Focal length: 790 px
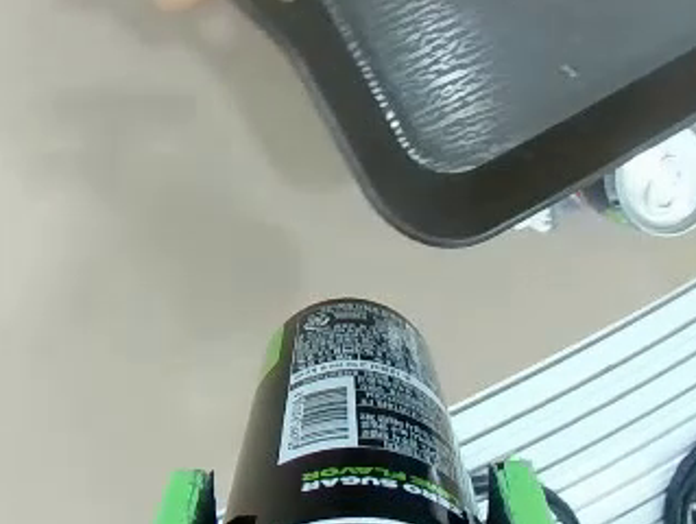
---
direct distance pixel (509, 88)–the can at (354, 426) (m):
0.191
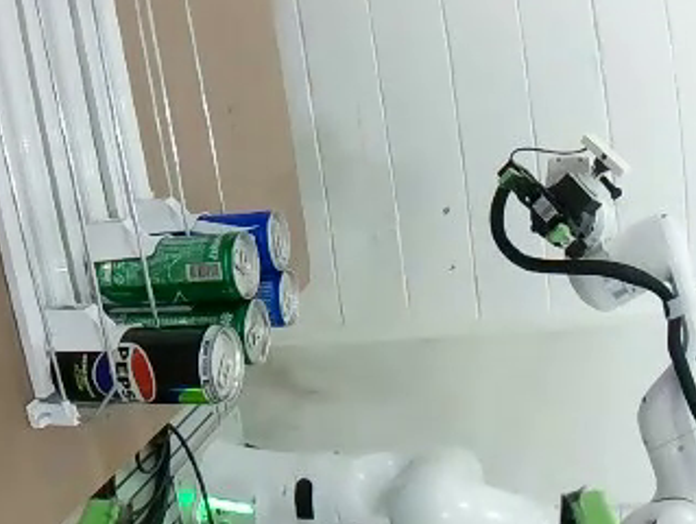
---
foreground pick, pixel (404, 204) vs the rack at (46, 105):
rack at (46, 105)
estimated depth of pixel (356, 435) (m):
2.189
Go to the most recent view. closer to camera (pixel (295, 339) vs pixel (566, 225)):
pixel (566, 225)
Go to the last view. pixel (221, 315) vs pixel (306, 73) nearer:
pixel (221, 315)
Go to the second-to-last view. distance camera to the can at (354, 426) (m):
0.148
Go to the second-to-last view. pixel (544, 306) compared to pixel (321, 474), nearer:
pixel (321, 474)
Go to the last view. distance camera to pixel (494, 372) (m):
2.036
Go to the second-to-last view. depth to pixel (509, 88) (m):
0.299
